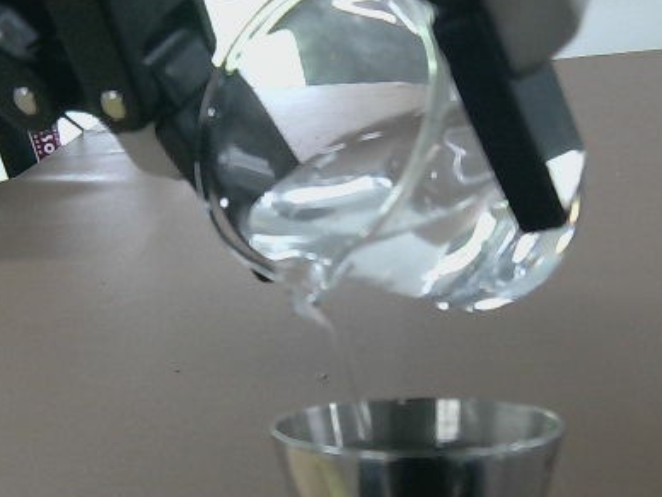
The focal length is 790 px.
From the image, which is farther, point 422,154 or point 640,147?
point 640,147

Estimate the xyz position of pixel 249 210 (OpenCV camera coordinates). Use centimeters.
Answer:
(-1.5, -0.7, 14.6)

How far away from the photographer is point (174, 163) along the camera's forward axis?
0.490ft

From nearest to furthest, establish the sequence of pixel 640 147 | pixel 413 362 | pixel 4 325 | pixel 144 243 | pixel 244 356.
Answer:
1. pixel 413 362
2. pixel 244 356
3. pixel 4 325
4. pixel 144 243
5. pixel 640 147

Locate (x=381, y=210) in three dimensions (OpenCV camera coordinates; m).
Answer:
(0.008, -0.006, 0.133)

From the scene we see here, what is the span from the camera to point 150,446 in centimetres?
42.3

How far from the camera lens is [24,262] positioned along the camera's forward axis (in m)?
0.69

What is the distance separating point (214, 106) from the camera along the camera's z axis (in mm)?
147

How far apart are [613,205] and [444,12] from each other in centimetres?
56.7

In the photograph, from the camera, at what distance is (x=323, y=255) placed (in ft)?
0.46

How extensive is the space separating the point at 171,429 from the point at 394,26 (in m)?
0.35

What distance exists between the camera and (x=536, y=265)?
0.15 m

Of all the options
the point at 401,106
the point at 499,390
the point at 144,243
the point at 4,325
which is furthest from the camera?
the point at 144,243

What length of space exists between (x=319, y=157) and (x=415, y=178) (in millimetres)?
20

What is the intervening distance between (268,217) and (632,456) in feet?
0.93

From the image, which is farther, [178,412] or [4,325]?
[4,325]

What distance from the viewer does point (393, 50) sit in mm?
134

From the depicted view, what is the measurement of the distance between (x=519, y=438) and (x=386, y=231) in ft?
0.15

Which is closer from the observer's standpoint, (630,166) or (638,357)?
(638,357)

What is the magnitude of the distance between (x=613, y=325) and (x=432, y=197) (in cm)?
37.3

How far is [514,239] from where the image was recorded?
137 millimetres

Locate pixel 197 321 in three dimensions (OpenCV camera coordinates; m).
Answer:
(-0.092, 0.051, 0.549)

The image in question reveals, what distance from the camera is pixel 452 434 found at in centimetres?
15.1
